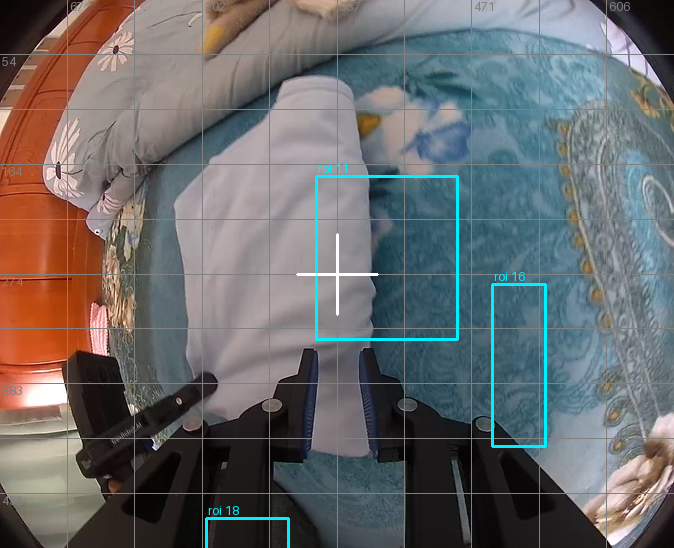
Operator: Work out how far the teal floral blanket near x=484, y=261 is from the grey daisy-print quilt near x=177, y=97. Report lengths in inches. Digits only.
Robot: 13.5
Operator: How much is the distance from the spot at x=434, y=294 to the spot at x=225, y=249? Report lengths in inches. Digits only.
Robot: 5.1
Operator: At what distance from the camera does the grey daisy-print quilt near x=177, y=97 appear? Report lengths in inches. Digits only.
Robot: 7.6
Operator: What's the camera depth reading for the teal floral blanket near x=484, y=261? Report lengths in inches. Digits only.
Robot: 4.5
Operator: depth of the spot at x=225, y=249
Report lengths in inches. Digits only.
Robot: 6.2
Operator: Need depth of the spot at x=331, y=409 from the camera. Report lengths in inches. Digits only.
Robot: 5.4
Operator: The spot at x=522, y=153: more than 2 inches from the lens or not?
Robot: yes
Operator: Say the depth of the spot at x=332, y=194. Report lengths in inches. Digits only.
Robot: 5.2
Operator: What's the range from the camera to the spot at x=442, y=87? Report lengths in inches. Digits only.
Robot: 4.6
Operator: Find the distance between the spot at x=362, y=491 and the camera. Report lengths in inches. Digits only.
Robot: 5.8
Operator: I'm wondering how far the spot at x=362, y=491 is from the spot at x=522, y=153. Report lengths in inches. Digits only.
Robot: 9.5
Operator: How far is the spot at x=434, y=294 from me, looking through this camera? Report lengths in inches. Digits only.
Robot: 5.1
